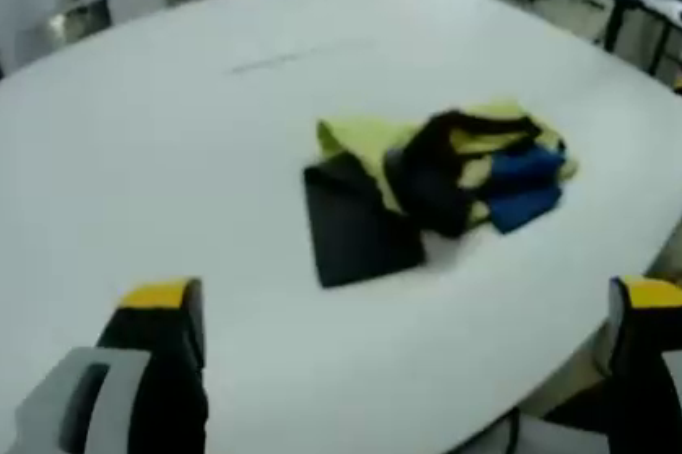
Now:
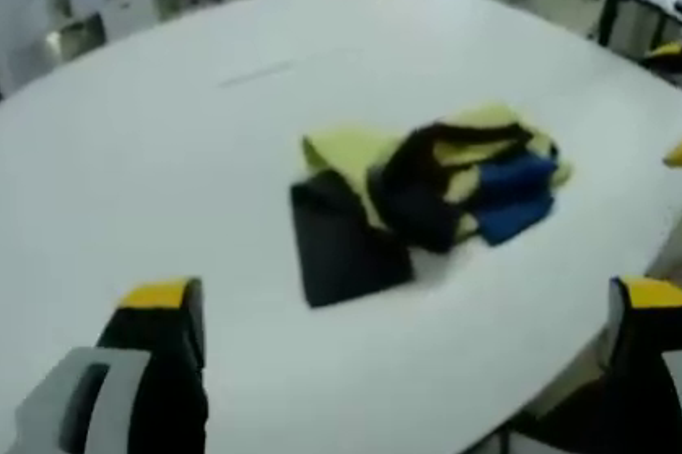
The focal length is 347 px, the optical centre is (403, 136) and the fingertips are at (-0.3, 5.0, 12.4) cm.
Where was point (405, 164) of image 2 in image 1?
[423, 149]
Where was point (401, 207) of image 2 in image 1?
[416, 190]
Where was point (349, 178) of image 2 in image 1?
[365, 161]
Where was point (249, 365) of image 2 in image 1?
[256, 347]
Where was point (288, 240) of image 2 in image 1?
[301, 220]
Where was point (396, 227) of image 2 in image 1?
[410, 210]
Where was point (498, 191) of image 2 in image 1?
[509, 181]
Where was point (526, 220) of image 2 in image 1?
[535, 210]
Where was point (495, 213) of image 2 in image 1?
[505, 202]
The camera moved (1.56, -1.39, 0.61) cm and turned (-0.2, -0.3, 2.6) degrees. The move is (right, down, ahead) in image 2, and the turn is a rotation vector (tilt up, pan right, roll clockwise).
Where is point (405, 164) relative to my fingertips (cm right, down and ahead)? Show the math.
Match in image 1: (423, 149)
Lens distortion: small
Without the rotation = (423, 149) rotated by (0.2, 0.3, -2.6) degrees = (425, 147)
Parallax in x = 425 - 405 = 20 px
Pixels from centre = 425 - 403 = 22 px
Depth = (focal length * move right - pixels from centre * move ahead) / parallax = (347 * 1.56 - 22 * 0.61) / 20 = (541.32 - 13.42) / 20 = 527.9 / 20 = 26.4 cm
Right of the camera = (x - centre x) * depth / focal length = (405 - 403) * 26.4 / 347 = 0.2 cm
Down from the camera = (y - centre y) * depth / focal length = (164 - 136) * 26.4 / 347 = 2.1 cm
From the fingertips = (right, down, depth) - fingertips = (0.2, 2.1, 26.4) - (-0.3, 5.0, 12.4) = (0.5, -2.9, 14.0) cm
Between the fingers? no
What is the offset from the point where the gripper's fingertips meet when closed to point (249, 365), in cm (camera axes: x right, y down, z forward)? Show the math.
Match in image 1: (256, 347)
Lens distortion: too large to triangulate
Estimated depth: about 19.6 cm
Right of the camera: about -11.4 cm
Down from the camera: about 16.9 cm
From the fingertips = (right, down, depth) - fingertips = (-11.4, 16.9, 19.6) - (-0.3, 5.0, 12.4) = (-11.1, 11.9, 7.2) cm
Between the fingers? no
